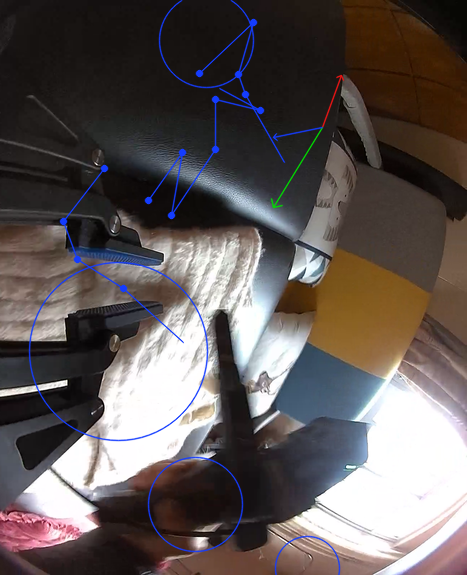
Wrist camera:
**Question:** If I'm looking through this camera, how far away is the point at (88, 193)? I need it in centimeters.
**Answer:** 6.2

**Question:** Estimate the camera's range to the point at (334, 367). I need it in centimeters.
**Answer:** 74.8

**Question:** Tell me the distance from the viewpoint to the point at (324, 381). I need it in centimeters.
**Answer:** 77.0

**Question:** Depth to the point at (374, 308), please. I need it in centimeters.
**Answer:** 66.7

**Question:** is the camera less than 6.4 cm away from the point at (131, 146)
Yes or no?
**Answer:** no

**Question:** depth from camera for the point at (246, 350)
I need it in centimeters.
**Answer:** 37.2

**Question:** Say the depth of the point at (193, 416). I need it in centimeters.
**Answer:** 31.3

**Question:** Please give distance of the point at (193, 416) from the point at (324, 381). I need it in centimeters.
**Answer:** 68.7

